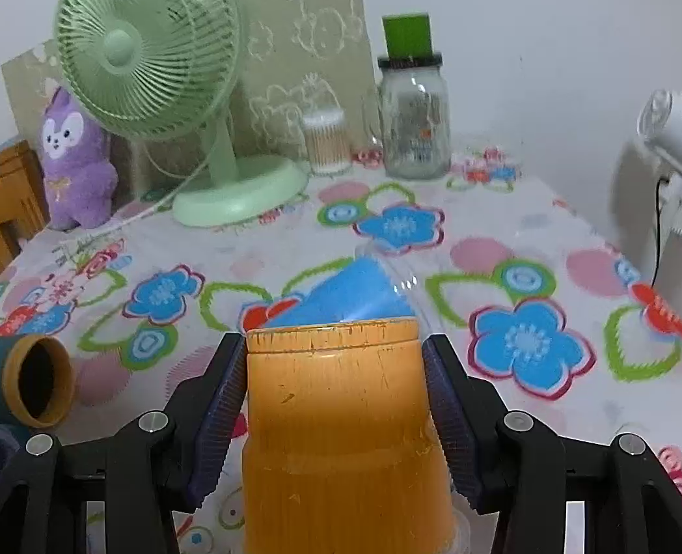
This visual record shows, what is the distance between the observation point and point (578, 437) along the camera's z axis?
170 mm

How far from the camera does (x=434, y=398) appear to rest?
104 mm

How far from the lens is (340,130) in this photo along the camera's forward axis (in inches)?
18.73

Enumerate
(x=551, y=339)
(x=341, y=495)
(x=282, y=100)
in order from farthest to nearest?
(x=282, y=100)
(x=551, y=339)
(x=341, y=495)

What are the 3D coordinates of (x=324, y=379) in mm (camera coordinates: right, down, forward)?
(-4, 27, 104)

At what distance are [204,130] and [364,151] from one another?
0.774ft

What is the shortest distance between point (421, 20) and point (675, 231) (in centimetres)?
52.0

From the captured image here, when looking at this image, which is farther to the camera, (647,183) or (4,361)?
(647,183)

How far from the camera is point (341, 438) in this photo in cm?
10.0

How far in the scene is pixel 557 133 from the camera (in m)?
0.563

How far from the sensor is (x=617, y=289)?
25.0cm

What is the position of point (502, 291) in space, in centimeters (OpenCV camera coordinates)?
(11.6, 1.2, 27.2)

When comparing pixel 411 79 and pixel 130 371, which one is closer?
pixel 130 371

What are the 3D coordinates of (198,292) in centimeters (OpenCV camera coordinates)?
(-12.1, 1.5, 32.6)

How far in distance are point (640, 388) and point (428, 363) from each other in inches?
6.71

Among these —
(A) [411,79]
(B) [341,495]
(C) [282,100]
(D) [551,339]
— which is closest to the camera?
(B) [341,495]

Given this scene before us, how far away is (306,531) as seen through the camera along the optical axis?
0.094m

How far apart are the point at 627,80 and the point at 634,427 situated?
644 mm

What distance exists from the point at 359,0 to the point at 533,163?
37.9 centimetres

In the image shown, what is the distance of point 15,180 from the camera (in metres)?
0.489

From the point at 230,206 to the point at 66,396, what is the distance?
26.7 centimetres

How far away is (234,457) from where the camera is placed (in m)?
0.195

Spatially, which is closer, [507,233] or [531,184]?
[507,233]
